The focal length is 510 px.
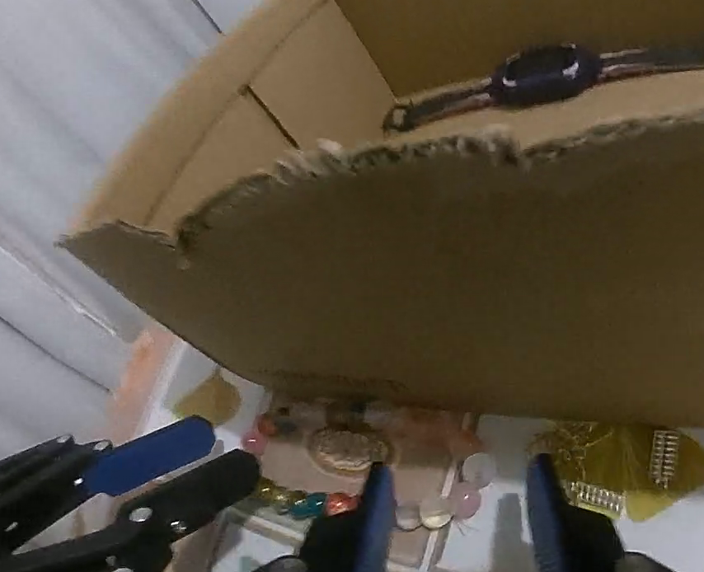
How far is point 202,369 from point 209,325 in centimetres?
10.4

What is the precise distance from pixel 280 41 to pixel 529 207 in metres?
0.23

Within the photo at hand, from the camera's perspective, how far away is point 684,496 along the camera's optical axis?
10.8 cm

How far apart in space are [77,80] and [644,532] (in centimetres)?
149.8

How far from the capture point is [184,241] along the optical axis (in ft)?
0.41

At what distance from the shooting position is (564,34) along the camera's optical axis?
247 mm

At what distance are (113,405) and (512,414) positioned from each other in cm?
26.5

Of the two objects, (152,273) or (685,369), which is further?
(152,273)

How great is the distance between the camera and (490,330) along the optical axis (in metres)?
0.11

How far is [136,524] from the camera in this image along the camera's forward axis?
0.14 metres

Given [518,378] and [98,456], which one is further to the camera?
[98,456]

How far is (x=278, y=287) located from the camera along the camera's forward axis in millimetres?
129

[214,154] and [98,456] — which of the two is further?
[214,154]

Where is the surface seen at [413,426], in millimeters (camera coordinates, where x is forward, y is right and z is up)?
(173, 21, -49)

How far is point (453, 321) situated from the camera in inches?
4.45

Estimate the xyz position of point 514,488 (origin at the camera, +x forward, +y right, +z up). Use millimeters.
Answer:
(138, 48, -61)

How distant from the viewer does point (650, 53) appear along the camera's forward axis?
22.0cm

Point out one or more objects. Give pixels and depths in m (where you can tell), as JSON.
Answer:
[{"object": "dark wristwatch", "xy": [544, 71], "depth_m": 0.237}, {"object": "oval pendant", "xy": [347, 446], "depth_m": 0.184}, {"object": "torn-topped cardboard box", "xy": [626, 302], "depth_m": 0.085}, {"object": "multi-coloured bead bracelet", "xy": [313, 505]}]
